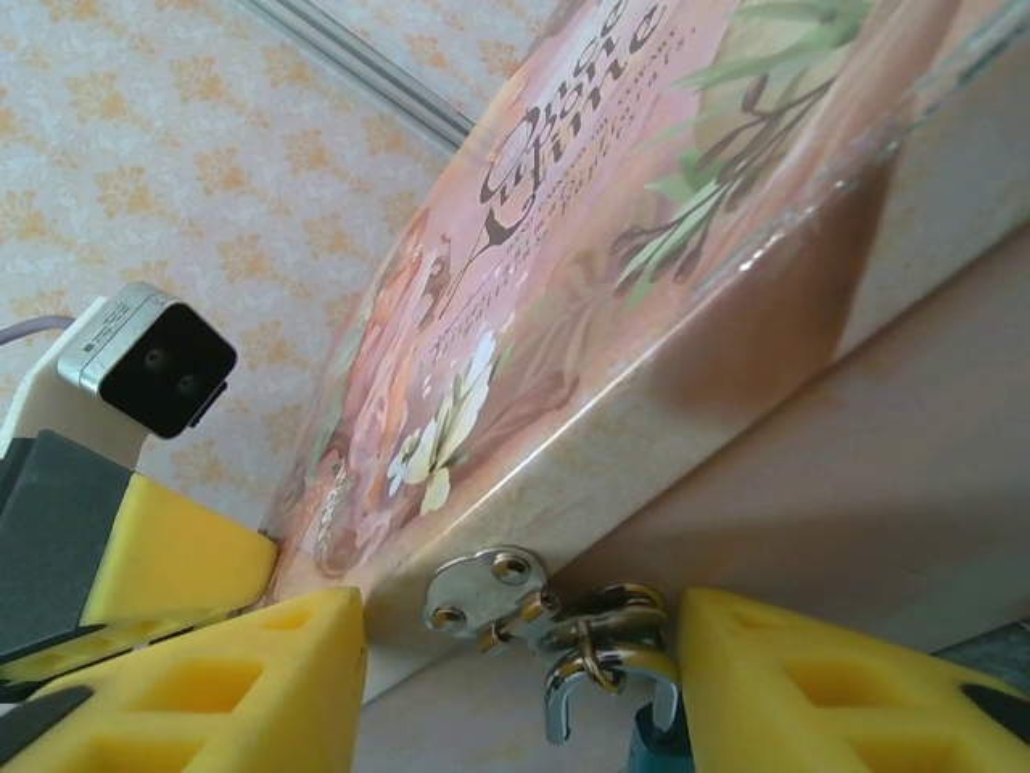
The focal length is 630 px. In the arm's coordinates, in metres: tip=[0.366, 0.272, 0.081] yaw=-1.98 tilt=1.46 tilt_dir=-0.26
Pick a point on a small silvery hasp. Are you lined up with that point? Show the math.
Small silvery hasp: at (483, 588)
Going straight down, the gripper lands at: (524, 618)
Offset right in the picture ≈ 0.006 m, ignoring height (the point only appears left of the landing spot because of the viewpoint)
Offset up in the picture ≈ -0.004 m
Picture right, in the arm's axes = (cos(yaw), sin(yaw)) = (cos(-1.98), sin(-1.98)) = (-0.398, -0.917)
Picture up, in the arm's axes = (-sin(yaw), cos(yaw)) = (0.917, -0.398)
Move = offset right · picture right + offset up · picture up = 0.006 · (-0.398, -0.917) + (-0.004) · (0.917, -0.398) = (-0.006, -0.004) m
New position = tip + move = (0.366, 0.272) + (-0.006, -0.004) = (0.360, 0.268) m
Length of the move = √((-0.006)² + (-0.004)²) = 0.007 m
Lined up (within 0.02 m)? 0.007 < 0.02, so yes
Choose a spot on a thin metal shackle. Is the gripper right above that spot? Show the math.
Thin metal shackle: at (604, 659)
Going straight down, the gripper lands at: (524, 618)
Offset right in the picture ≈ 0.008 m
Offset up in the picture ≈ -0.008 m
Picture right, in the arm's axes = (cos(yaw), sin(yaw)) = (cos(-1.98), sin(-1.98)) = (-0.398, -0.917)
Picture up, in the arm's axes = (-sin(yaw), cos(yaw)) = (0.917, -0.398)
Move = offset right · picture right + offset up · picture up = 0.008 · (-0.398, -0.917) + (-0.008) · (0.917, -0.398) = (-0.011, -0.004) m
New position = tip + move = (0.366, 0.272) + (-0.011, -0.004) = (0.355, 0.268) m
Length of the move = √((-0.011)² + (-0.004)²) = 0.012 m
Lined up (within 0.02 m)? 0.012 < 0.02, so yes
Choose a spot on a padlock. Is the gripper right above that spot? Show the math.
Padlock: at (657, 744)
Going straight down, the gripper lands at: (524, 618)
Offset right in the picture ≈ -0.007 m, ignoring height (the point only appears right of the landing spot because of the viewpoint)
Offset up in the picture ≈ -0.007 m
Picture right, in the arm's axes = (cos(yaw), sin(yaw)) = (cos(-1.98), sin(-1.98)) = (-0.398, -0.917)
Picture up, in the arm's axes = (-sin(yaw), cos(yaw)) = (0.917, -0.398)
Move = offset right · picture right + offset up · picture up = -0.007 · (-0.398, -0.917) + (-0.007) · (0.917, -0.398) = (-0.004, 0.009) m
New position = tip + move = (0.366, 0.272) + (-0.004, 0.009) = (0.362, 0.281) m
Length of the move = √((-0.004)² + 0.009²) = 0.010 m
Lined up (within 0.02 m)? 0.010 < 0.02, so yes
